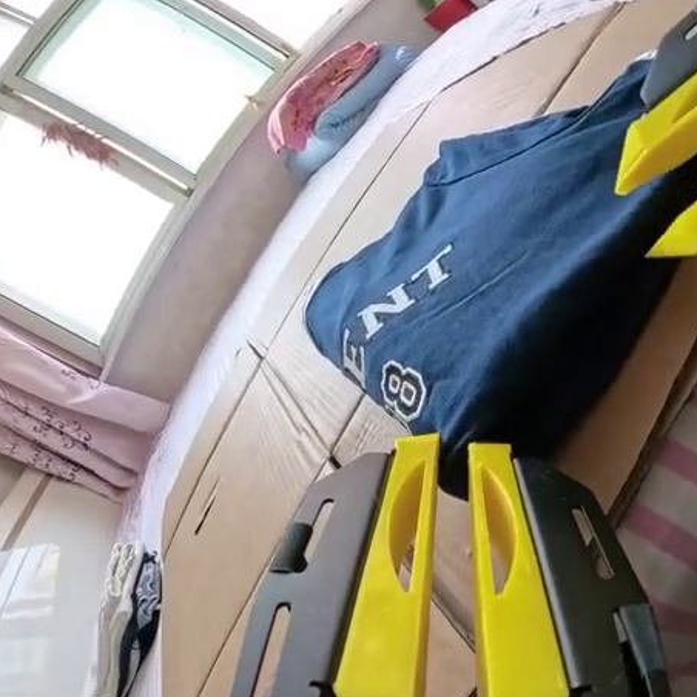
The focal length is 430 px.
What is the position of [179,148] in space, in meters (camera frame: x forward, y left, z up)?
(2.640, 1.111, 1.304)

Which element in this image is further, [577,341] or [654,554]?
[577,341]

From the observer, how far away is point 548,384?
232 millimetres

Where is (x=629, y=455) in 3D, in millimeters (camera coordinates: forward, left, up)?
(183, -142, -50)

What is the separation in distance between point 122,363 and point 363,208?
2.17m

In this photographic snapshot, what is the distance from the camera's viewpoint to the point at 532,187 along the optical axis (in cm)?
31.8

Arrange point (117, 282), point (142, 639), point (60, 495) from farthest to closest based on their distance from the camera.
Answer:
1. point (117, 282)
2. point (60, 495)
3. point (142, 639)

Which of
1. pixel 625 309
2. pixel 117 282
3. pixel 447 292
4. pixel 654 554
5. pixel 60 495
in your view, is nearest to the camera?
pixel 654 554

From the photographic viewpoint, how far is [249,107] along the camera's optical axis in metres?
2.67

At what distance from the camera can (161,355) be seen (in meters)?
2.60

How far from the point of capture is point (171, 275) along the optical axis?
2.58 meters

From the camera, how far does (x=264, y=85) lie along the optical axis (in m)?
2.69

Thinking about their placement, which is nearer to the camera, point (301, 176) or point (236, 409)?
point (236, 409)

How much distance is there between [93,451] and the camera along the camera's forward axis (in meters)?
2.24

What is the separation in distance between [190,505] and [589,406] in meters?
0.97

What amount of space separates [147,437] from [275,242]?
131.1 centimetres

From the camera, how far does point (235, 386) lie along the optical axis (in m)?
1.11

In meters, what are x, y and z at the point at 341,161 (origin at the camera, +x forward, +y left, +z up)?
(1.845, 0.053, 0.815)

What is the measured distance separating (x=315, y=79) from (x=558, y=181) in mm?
2316

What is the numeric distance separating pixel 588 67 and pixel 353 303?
0.45m

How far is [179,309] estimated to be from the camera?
2610 mm

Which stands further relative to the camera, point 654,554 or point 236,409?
point 236,409

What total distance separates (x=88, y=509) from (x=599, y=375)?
8.683 ft
